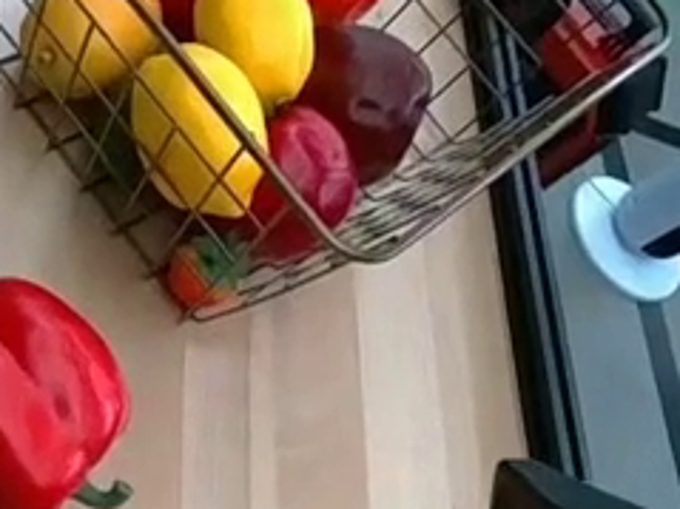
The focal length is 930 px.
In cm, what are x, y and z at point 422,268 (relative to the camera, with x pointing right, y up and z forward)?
(4.1, -0.8, 52.1)

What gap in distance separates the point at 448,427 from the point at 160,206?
17.9cm

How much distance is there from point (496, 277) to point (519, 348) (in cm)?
4.6

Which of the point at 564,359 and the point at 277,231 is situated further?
the point at 564,359

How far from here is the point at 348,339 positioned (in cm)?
46.9

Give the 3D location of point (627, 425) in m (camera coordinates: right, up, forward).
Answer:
(0.536, -0.332, 1.918)

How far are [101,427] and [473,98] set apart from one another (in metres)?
0.38

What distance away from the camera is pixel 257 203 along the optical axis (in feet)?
1.30

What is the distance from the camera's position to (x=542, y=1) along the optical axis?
0.66 meters

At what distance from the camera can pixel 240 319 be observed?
438mm

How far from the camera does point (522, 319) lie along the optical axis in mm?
535

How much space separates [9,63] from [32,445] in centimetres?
22.5

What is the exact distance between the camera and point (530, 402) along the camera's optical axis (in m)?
0.51

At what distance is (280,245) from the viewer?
0.42 m

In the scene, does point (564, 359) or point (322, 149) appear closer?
point (322, 149)

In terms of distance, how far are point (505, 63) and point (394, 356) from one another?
23.1 centimetres

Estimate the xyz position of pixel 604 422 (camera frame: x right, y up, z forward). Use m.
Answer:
(0.487, -0.322, 1.886)

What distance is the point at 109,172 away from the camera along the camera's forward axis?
43.5 cm

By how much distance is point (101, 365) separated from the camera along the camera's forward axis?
309 mm

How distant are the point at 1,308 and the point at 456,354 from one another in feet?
0.88
